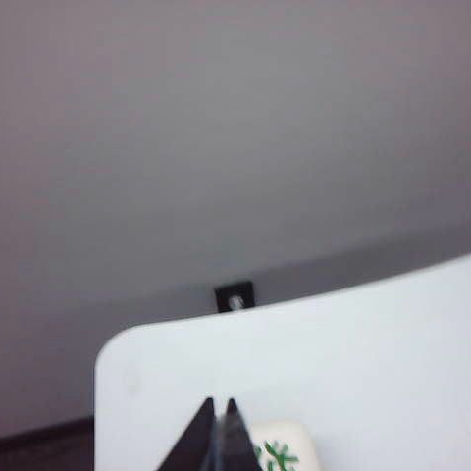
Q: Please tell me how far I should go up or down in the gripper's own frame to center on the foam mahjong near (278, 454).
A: 9.6 in down
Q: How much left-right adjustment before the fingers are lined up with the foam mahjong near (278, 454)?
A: 0.8 in to the right
